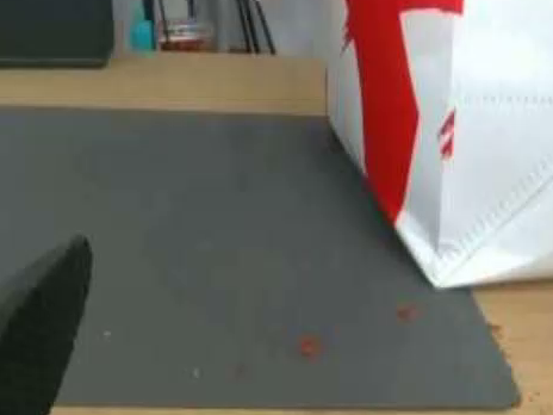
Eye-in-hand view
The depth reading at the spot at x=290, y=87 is 0.692 m.
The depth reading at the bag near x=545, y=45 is 0.313 m.
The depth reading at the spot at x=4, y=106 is 0.580 m.
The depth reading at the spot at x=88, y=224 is 0.379 m.
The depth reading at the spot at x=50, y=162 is 0.466 m.
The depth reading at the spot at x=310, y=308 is 0.309 m.
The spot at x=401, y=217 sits 0.353 m from the camera.
